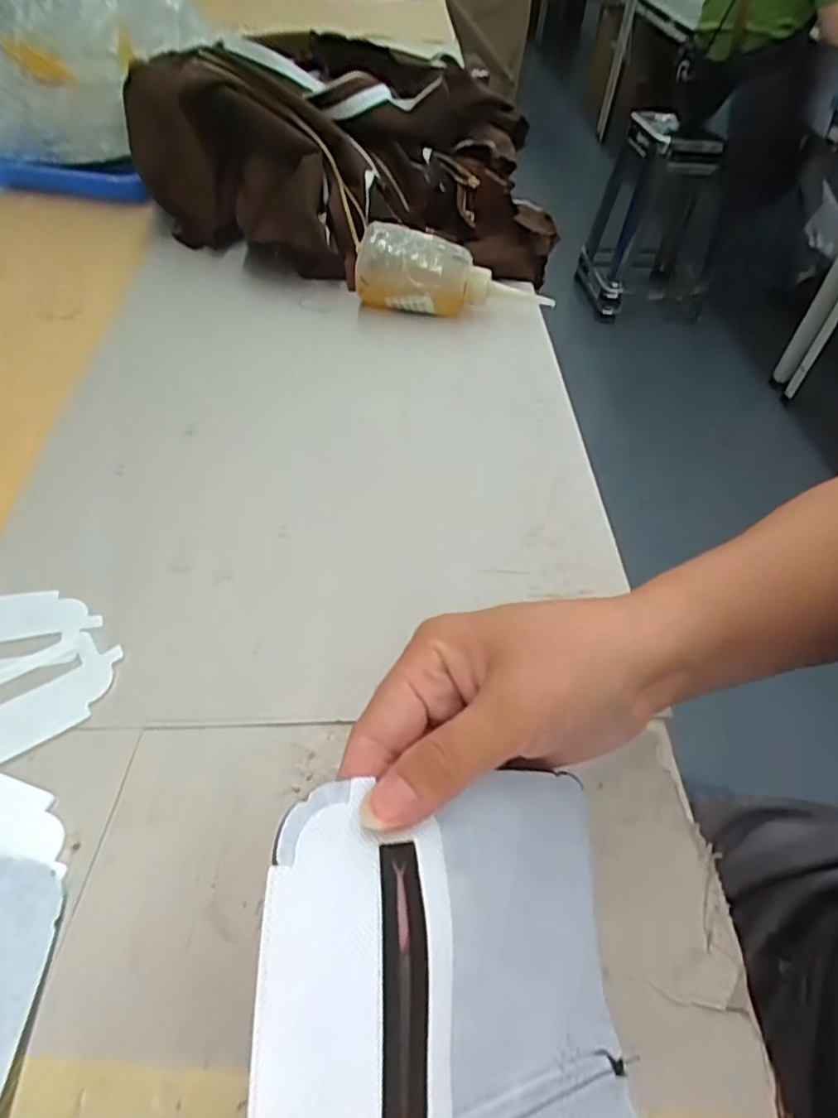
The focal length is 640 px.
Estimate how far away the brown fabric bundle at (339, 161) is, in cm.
64.3
